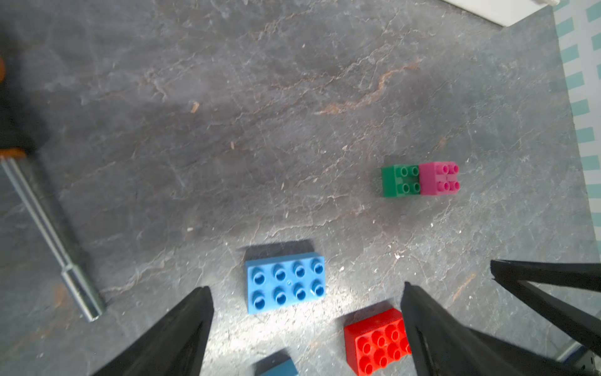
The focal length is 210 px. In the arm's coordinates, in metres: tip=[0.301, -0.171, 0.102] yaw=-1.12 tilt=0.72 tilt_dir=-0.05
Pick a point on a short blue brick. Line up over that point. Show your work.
Short blue brick: pixel (285, 279)
Spot straight below the gripper: (267, 267)
Error right in the image ~ 0.012 m
Error up in the image ~ -0.008 m
Image right, in the arm's axes = (cos(yaw), sin(yaw)) = (cos(-1.12), sin(-1.12)) = (0.436, -0.900)
Image up, in the arm's axes = (-sin(yaw), cos(yaw)) = (0.900, 0.436)
Move = error right * image right + error up * image up = 0.012 * (0.436, -0.900) + (-0.008) * (0.900, 0.436) = (-0.002, -0.014) m
New position = tip + move = (0.301, -0.171) + (-0.002, -0.014) = (0.299, -0.185) m
Length of the move = sqrt((-0.002)**2 + (-0.014)**2) = 0.014 m
Lined up before moving (within 0.02 m)? 0.014 < 0.02, so yes
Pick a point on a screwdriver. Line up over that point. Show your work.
Screwdriver: pixel (74, 274)
Spot straight below the gripper: (267, 267)
Error right in the image ~ -0.116 m
Error up in the image ~ 0.004 m
Image right, in the arm's axes = (cos(yaw), sin(yaw)) = (cos(-1.12), sin(-1.12)) = (0.436, -0.900)
Image up, in the arm's axes = (-sin(yaw), cos(yaw)) = (0.900, 0.436)
Move = error right * image right + error up * image up = -0.116 * (0.436, -0.900) + 0.004 * (0.900, 0.436) = (-0.047, 0.106) m
New position = tip + move = (0.301, -0.171) + (-0.047, 0.106) = (0.254, -0.065) m
Length of the move = sqrt((-0.047)**2 + 0.106**2) = 0.116 m
Lined up before moving (within 0.02 m)? 0.116 >= 0.02, so no
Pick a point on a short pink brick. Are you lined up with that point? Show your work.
Short pink brick: pixel (439, 182)
Spot straight below the gripper: (267, 267)
Error right in the image ~ 0.167 m
Error up in the image ~ 0.068 m
Image right, in the arm's axes = (cos(yaw), sin(yaw)) = (cos(-1.12), sin(-1.12)) = (0.436, -0.900)
Image up, in the arm's axes = (-sin(yaw), cos(yaw)) = (0.900, 0.436)
Move = error right * image right + error up * image up = 0.167 * (0.436, -0.900) + 0.068 * (0.900, 0.436) = (0.134, -0.121) m
New position = tip + move = (0.301, -0.171) + (0.134, -0.121) = (0.435, -0.292) m
Length of the move = sqrt(0.134**2 + (-0.121)**2) = 0.181 m
Lined up (within 0.02 m)? 0.181 >= 0.02, so no
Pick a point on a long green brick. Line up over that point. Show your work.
Long green brick: pixel (399, 175)
Spot straight below the gripper: (267, 267)
Error right in the image ~ 0.133 m
Error up in the image ~ 0.075 m
Image right, in the arm's axes = (cos(yaw), sin(yaw)) = (cos(-1.12), sin(-1.12)) = (0.436, -0.900)
Image up, in the arm's axes = (-sin(yaw), cos(yaw)) = (0.900, 0.436)
Move = error right * image right + error up * image up = 0.133 * (0.436, -0.900) + 0.075 * (0.900, 0.436) = (0.125, -0.087) m
New position = tip + move = (0.301, -0.171) + (0.125, -0.087) = (0.426, -0.258) m
Length of the move = sqrt(0.125**2 + (-0.087)**2) = 0.152 m
Lined up before moving (within 0.02 m)? 0.152 >= 0.02, so no
